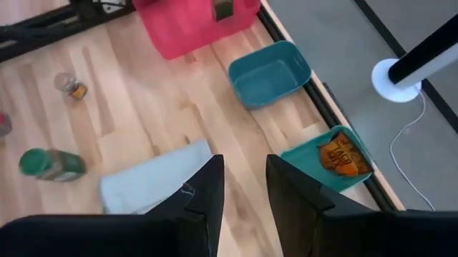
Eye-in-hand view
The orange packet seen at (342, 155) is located thirteen inches from the end effector's fingertips.
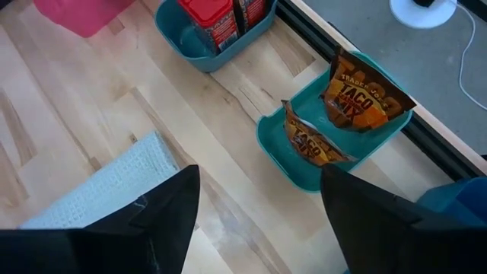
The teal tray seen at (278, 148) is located nine inches from the end effector's fingertips.
